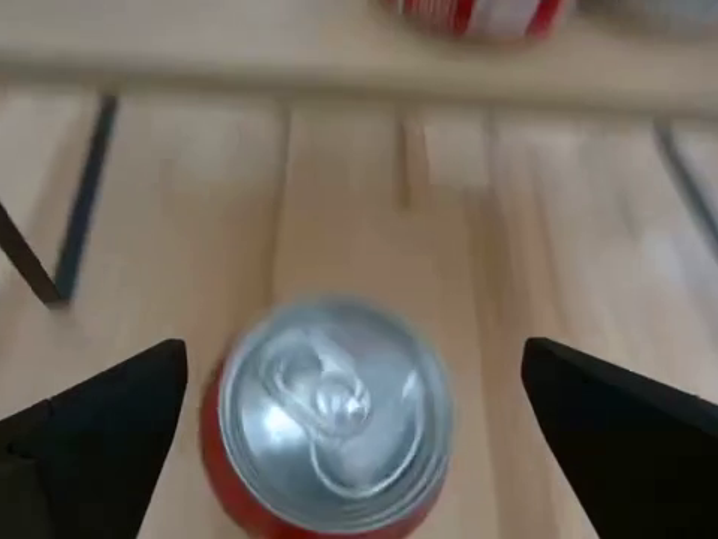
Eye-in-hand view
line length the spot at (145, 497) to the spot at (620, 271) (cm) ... 30
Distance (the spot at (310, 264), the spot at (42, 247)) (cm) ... 14
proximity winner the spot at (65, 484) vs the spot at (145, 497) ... spot at (65, 484)
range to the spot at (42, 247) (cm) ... 24
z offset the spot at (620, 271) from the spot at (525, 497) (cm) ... 8
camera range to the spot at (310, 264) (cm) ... 27
